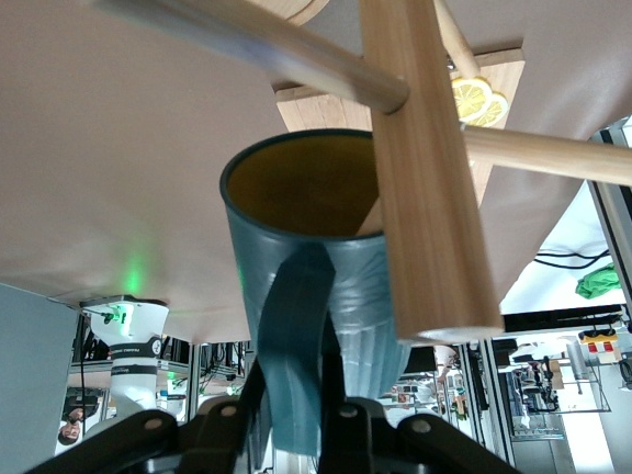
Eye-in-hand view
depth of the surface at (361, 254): 5.1 inches
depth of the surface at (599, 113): 18.4 inches
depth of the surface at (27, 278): 36.3 inches
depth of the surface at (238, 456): 3.7 inches
